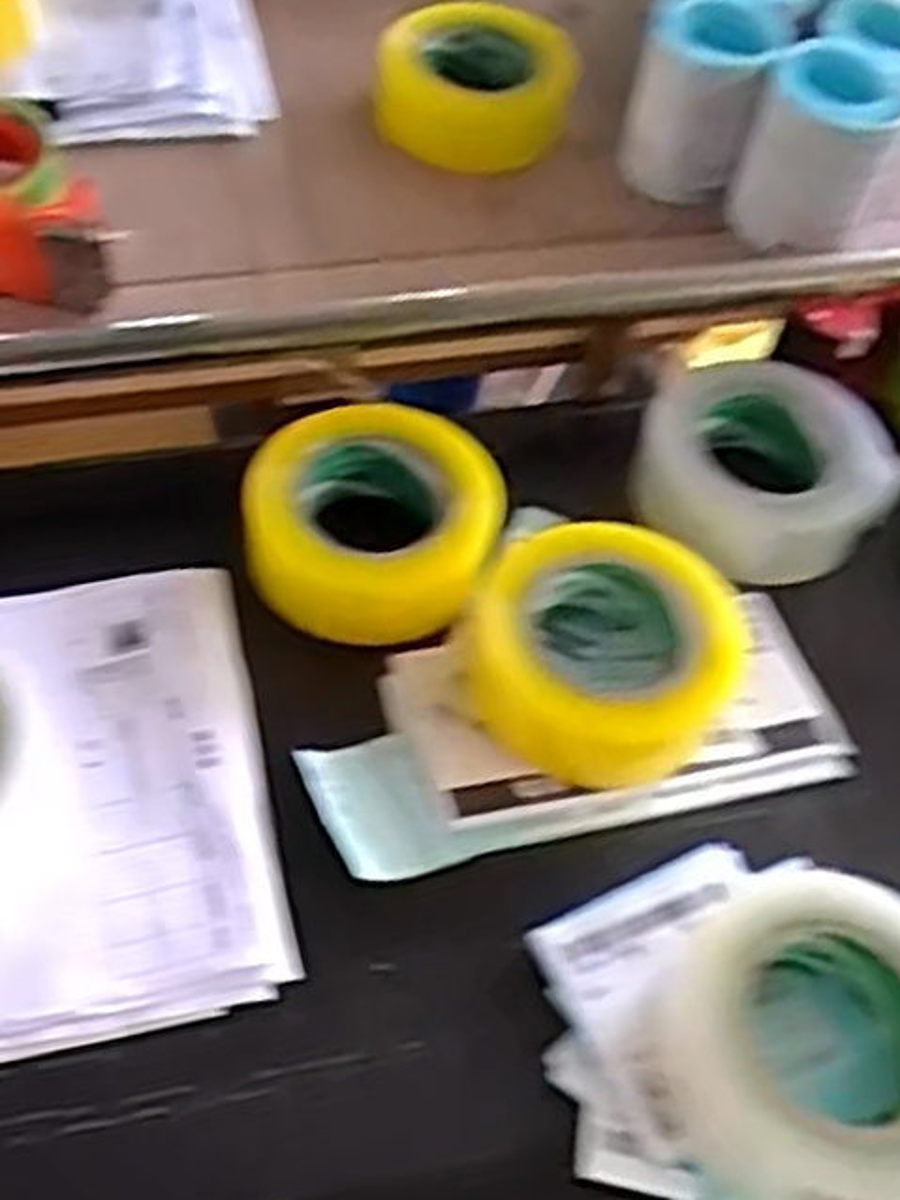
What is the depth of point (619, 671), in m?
0.587
